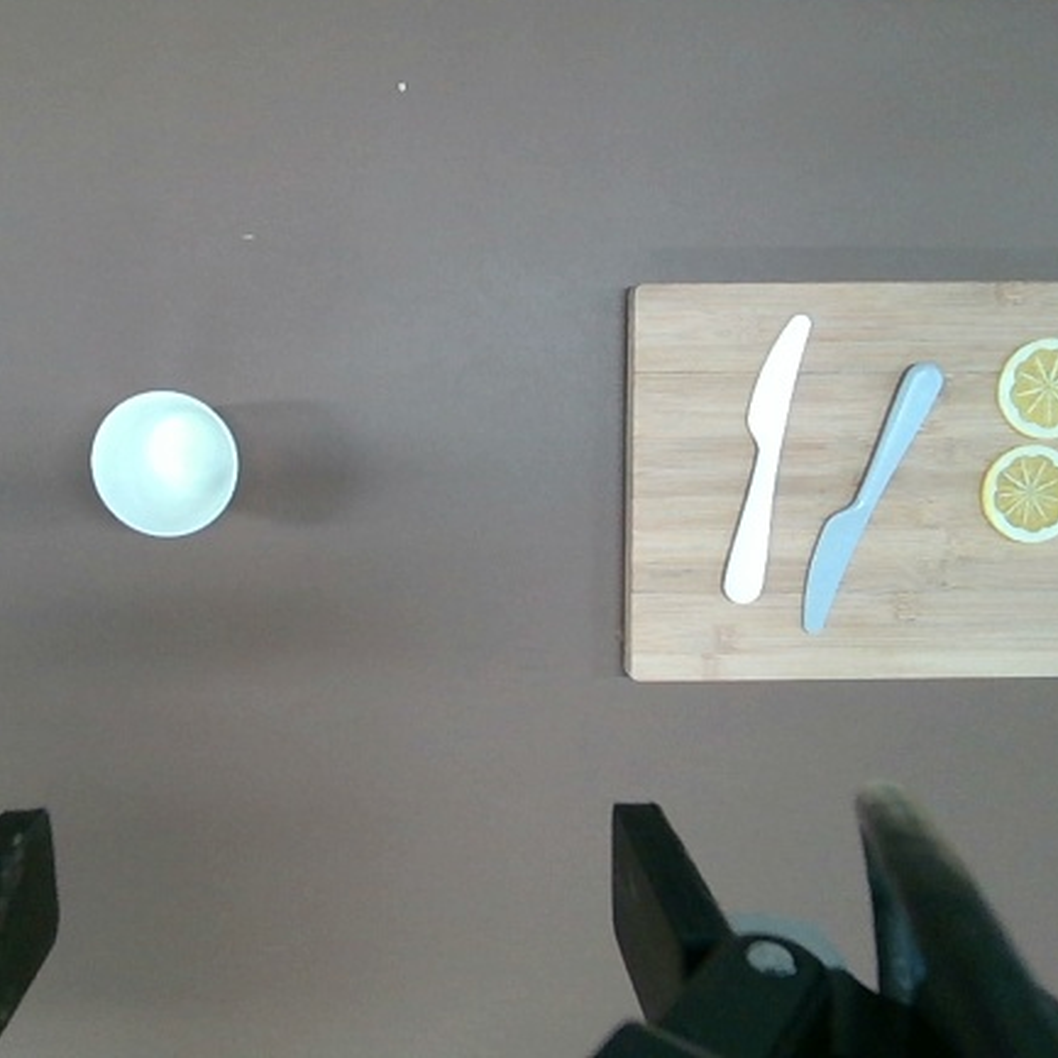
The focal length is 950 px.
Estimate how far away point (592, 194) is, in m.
0.560
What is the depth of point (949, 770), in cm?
58.5
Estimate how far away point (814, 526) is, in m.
0.562
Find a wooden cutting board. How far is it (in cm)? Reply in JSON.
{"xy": [944, 594], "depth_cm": 56.5}
